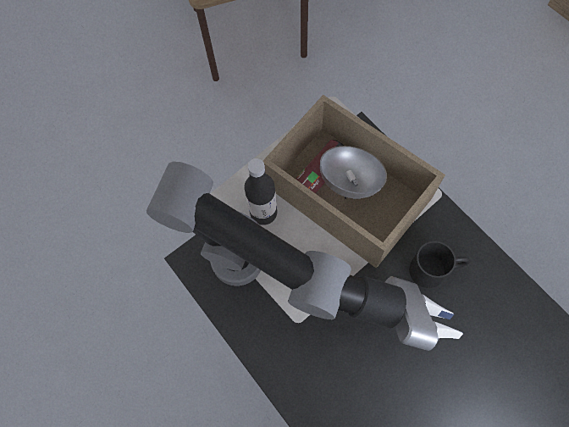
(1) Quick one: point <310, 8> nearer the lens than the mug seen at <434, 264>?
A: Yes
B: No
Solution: B: No
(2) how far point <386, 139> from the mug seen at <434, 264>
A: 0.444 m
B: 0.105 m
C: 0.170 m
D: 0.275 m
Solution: D: 0.275 m
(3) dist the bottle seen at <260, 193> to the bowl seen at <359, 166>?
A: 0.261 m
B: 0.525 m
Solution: A: 0.261 m
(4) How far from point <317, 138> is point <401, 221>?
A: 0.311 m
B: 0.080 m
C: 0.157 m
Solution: A: 0.311 m
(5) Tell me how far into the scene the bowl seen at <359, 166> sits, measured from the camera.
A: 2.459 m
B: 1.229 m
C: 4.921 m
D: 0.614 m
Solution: B: 1.229 m
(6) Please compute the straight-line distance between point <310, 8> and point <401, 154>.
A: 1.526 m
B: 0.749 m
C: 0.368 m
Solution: A: 1.526 m
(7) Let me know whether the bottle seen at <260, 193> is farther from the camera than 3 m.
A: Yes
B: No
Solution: B: No
